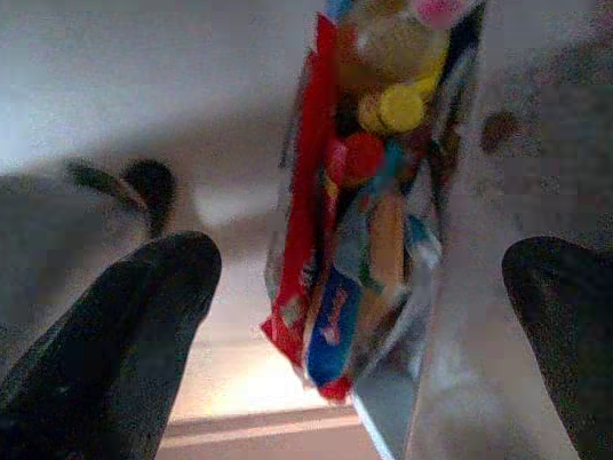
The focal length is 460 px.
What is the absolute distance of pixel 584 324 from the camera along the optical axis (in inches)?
2.86

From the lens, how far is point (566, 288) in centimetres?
7.7

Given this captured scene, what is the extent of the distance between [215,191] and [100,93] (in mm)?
179

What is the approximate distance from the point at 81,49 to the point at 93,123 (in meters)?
0.085

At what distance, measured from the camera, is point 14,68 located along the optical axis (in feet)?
1.757

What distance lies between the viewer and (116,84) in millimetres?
552

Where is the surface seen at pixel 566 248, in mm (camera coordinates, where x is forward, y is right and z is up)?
(84, 48, -3)

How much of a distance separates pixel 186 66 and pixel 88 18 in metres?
0.120

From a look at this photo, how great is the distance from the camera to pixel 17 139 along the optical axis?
554 mm

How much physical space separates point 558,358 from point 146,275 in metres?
0.072

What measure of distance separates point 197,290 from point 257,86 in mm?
519

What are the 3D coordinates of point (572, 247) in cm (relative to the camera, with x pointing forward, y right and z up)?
(8.4, 4.9, -0.3)

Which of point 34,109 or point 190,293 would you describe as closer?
point 190,293

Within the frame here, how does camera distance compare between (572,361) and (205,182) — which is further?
(205,182)

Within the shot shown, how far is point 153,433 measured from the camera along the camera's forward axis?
0.078 metres

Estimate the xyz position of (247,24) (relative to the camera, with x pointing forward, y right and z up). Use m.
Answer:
(0.554, -0.072, 0.250)

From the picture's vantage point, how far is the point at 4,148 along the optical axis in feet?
1.820

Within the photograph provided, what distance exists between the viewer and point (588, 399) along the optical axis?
0.074 metres

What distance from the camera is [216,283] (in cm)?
10.7

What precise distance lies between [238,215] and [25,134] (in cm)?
26.9

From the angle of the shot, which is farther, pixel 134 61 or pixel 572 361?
pixel 134 61
